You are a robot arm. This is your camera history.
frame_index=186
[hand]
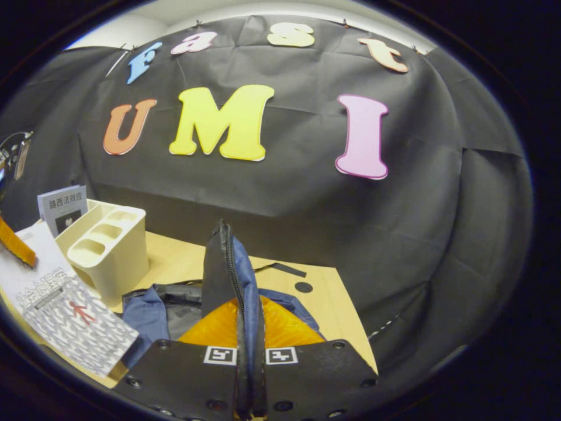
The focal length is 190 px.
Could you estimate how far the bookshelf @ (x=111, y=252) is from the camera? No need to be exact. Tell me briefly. About 241 mm.
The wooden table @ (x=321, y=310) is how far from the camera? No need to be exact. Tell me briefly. 425 mm, roughly.
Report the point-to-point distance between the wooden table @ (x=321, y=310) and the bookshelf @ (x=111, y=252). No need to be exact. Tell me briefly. I get 505 mm.
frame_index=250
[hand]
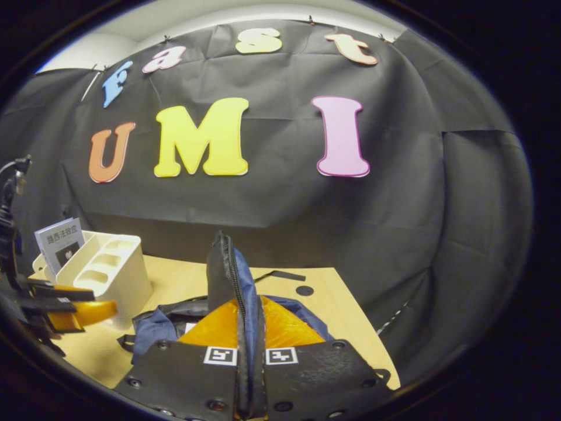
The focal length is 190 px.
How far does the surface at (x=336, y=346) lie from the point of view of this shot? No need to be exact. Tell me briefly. About 62 mm.
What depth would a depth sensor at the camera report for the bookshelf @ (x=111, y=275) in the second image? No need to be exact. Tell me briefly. About 235 mm.
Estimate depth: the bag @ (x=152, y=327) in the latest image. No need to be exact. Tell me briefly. The depth is 244 mm.
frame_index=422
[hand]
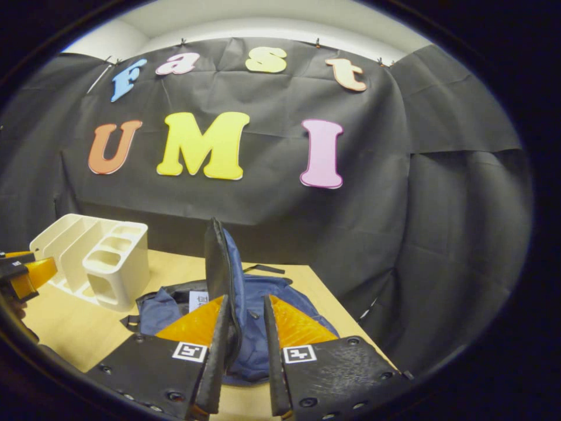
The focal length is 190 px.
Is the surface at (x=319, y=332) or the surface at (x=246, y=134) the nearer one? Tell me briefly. It's the surface at (x=319, y=332).
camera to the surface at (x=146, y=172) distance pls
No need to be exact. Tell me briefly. Somewhere near 621 mm.
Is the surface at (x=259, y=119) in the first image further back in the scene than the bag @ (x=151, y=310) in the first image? Yes.
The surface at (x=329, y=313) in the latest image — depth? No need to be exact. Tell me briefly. About 456 mm from the camera.
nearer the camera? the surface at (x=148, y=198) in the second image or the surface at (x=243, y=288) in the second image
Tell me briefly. That's the surface at (x=243, y=288) in the second image.
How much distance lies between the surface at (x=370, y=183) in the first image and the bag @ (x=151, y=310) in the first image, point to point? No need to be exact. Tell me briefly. It comes to 669 mm.
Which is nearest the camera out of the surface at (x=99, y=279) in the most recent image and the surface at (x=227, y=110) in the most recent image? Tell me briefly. The surface at (x=99, y=279) in the most recent image is nearer.
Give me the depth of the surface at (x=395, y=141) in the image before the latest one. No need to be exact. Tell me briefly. Estimated at 529 mm.
